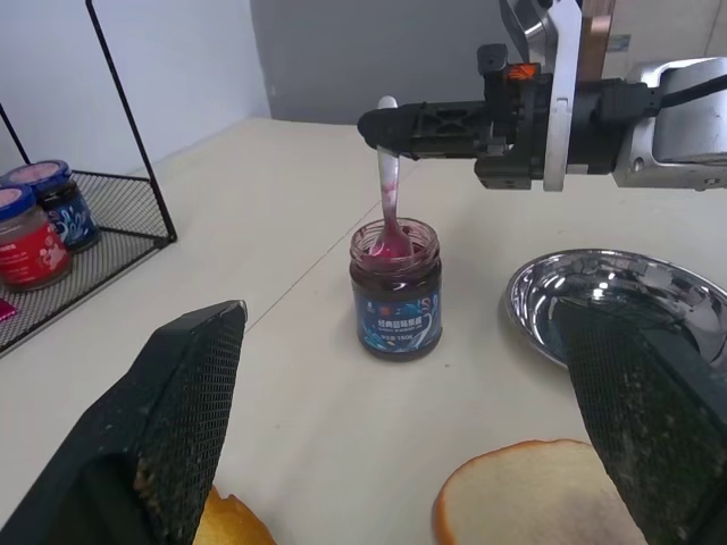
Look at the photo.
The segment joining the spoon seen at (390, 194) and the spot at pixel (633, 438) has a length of 21.0 centimeters.
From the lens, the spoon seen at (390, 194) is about 26.6 centimeters away.
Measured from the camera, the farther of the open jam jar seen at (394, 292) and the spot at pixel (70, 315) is the spot at pixel (70, 315).
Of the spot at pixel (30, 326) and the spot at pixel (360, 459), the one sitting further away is the spot at pixel (30, 326).
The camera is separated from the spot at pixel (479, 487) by 20.6 centimeters.
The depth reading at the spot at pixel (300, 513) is 21.3 centimeters.
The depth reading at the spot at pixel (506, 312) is 31.7 centimeters.
